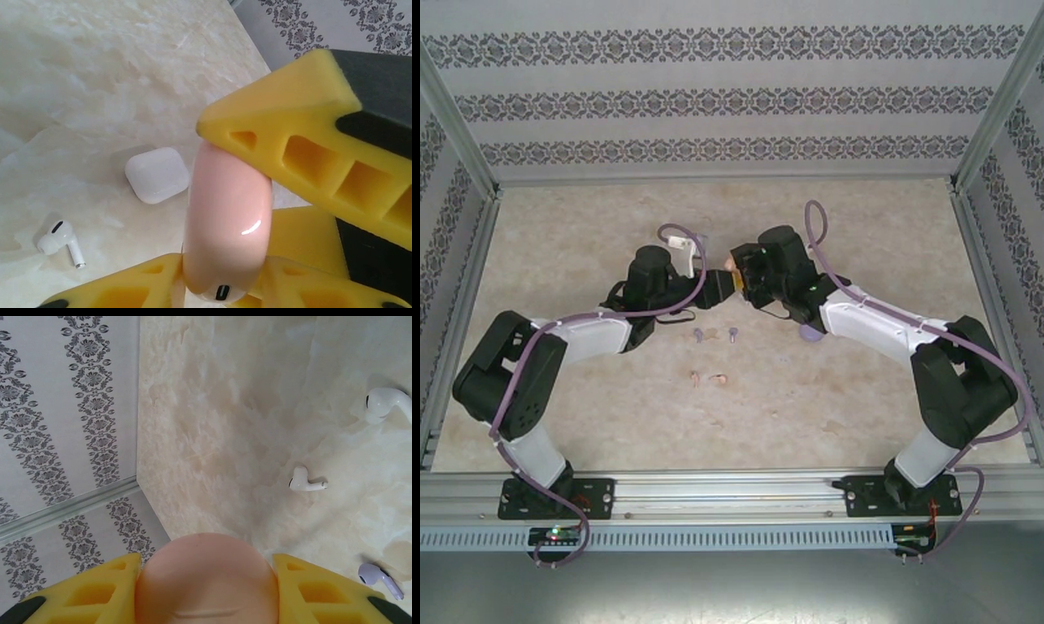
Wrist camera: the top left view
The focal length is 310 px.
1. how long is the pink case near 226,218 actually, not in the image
I'd put the pink case near 226,218 at 37 millimetres.
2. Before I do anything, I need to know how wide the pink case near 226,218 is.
21 millimetres wide.
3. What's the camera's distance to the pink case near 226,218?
About 70 millimetres from the camera.
